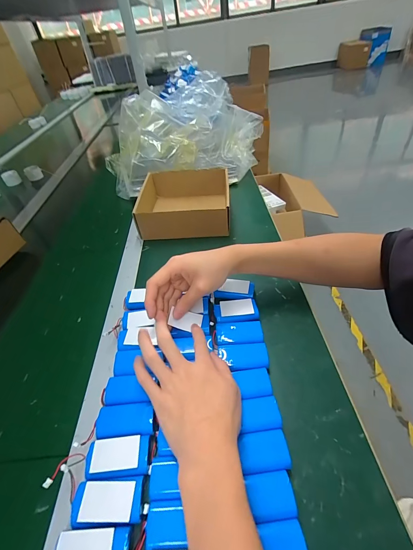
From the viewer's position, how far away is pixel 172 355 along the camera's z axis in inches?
12.60

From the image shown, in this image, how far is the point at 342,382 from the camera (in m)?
0.344

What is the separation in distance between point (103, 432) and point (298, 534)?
216 millimetres

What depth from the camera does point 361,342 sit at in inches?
44.06

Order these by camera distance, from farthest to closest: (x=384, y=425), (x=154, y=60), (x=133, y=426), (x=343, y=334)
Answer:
(x=154, y=60) → (x=343, y=334) → (x=384, y=425) → (x=133, y=426)

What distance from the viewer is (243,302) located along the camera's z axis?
0.429 meters

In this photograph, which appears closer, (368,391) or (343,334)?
(368,391)

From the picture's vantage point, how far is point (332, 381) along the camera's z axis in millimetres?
347

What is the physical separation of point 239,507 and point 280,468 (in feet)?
0.286

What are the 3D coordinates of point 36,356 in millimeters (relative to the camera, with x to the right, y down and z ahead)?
(-260, 126, 414)

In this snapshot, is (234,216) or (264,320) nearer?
(264,320)

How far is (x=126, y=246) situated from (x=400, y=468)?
41.06 inches

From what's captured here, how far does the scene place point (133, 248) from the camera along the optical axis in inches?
23.01

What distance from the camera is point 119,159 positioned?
2.565ft

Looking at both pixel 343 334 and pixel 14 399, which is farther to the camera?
pixel 343 334

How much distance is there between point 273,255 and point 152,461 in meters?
0.298

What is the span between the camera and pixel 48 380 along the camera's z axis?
1.275 ft

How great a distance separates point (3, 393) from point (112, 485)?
0.731 feet

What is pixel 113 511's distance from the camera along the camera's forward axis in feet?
0.837

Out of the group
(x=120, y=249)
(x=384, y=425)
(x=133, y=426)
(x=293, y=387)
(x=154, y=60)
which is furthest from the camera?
(x=154, y=60)

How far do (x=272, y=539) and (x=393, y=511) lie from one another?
0.391 feet

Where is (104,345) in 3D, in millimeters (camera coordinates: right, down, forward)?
(-148, 102, 392)

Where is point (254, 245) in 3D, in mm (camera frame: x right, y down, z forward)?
(72, -45, 411)
